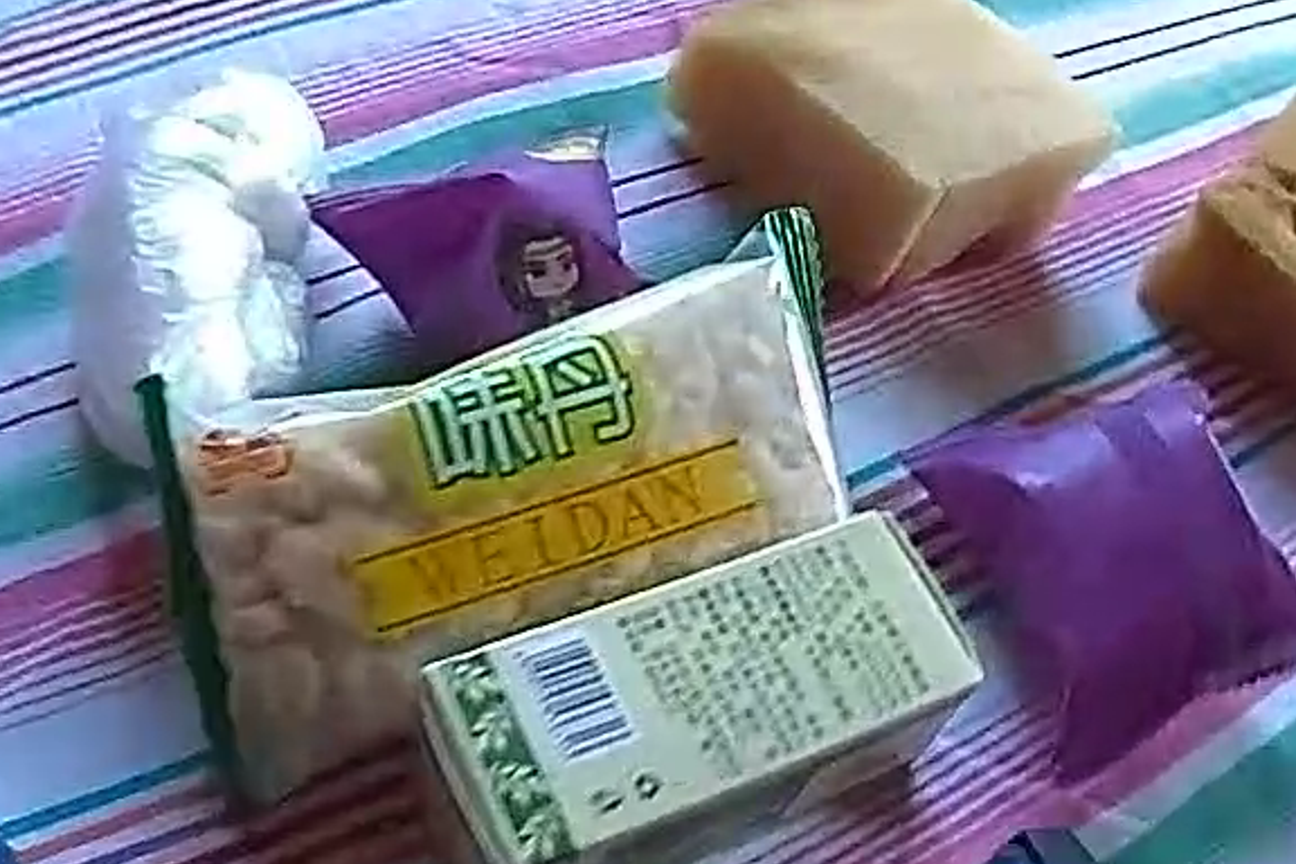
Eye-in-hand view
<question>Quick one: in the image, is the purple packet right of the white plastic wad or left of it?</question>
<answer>right</answer>
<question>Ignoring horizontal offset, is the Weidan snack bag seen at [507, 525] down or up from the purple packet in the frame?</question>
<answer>down</answer>
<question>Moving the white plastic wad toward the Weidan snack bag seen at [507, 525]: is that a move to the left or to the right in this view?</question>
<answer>right</answer>
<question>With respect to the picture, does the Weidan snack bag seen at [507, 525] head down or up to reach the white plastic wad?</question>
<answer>up</answer>
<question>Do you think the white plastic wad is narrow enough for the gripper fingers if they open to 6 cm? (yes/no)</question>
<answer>yes</answer>
